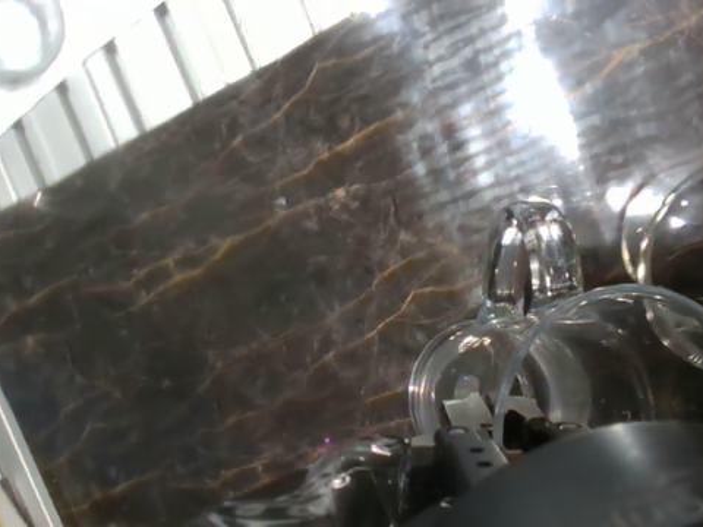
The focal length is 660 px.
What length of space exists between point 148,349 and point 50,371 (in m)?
0.08

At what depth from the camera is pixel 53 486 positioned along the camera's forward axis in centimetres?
49.9

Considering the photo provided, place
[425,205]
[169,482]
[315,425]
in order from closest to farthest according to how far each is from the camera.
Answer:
[425,205]
[315,425]
[169,482]

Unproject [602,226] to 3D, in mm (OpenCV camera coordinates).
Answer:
(139, -21, 364)

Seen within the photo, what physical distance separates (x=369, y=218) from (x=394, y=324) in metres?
0.07

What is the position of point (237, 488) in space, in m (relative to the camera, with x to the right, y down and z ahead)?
(-0.077, 0.152, 0.452)

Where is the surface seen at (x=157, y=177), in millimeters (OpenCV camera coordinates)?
(-127, -56, 442)

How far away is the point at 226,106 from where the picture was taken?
1.382ft

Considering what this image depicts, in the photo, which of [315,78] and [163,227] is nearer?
[315,78]

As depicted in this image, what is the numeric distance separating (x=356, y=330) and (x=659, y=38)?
0.771 feet

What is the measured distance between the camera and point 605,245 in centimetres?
36.4

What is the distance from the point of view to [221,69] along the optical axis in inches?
16.66

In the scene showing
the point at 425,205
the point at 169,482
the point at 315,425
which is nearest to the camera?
the point at 425,205

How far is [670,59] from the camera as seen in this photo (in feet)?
1.13

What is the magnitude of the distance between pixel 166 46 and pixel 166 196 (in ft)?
0.32

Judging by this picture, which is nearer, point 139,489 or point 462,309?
point 462,309

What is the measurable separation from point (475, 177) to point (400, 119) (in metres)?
0.06

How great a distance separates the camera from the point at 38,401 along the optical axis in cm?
49.2

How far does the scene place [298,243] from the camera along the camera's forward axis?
16.45 inches

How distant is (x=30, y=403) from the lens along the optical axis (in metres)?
0.49

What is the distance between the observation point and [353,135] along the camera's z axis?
0.40 metres

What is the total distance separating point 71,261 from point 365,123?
230mm

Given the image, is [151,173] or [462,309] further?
[151,173]
